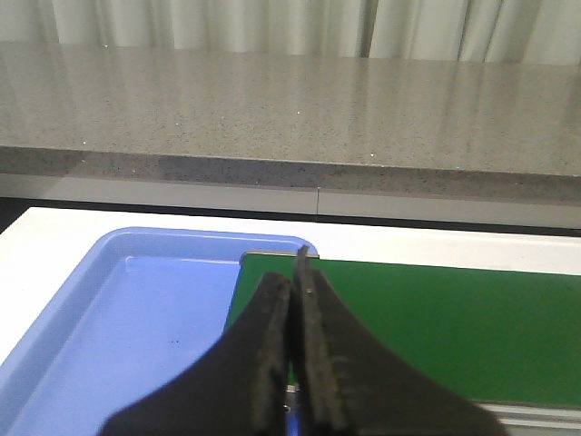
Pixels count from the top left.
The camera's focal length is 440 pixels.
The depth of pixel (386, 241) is 595 mm.
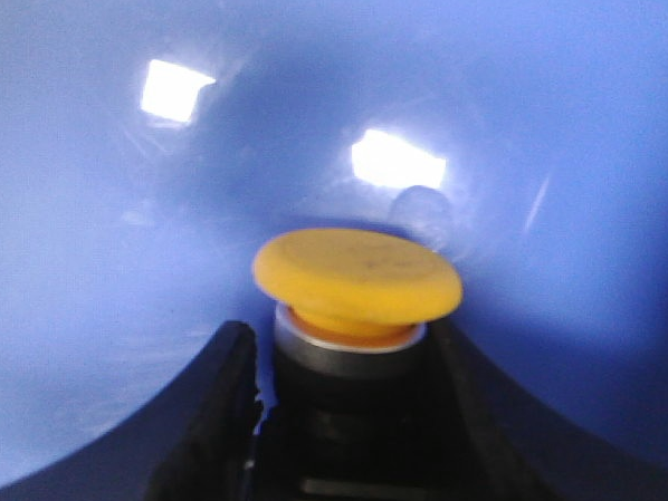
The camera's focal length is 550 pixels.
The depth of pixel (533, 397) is 92 mm.
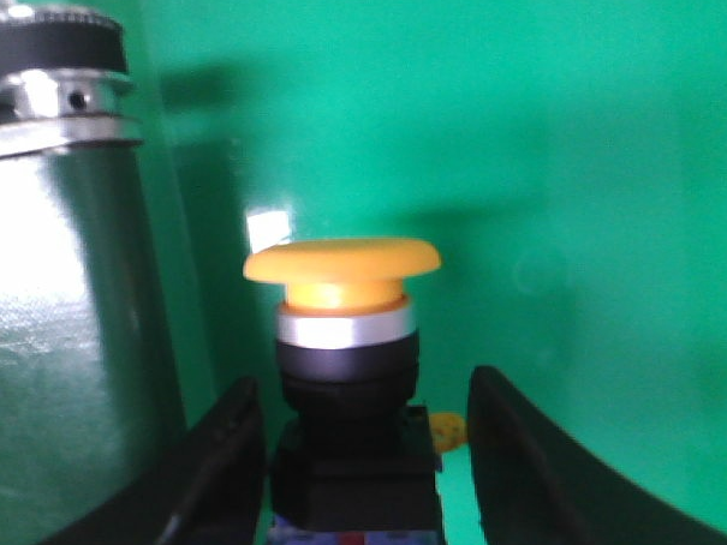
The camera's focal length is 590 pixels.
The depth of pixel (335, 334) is 103 mm.
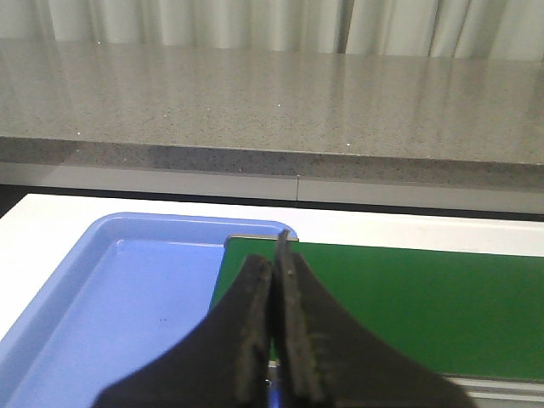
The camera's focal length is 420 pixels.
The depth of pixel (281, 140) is 613 mm.
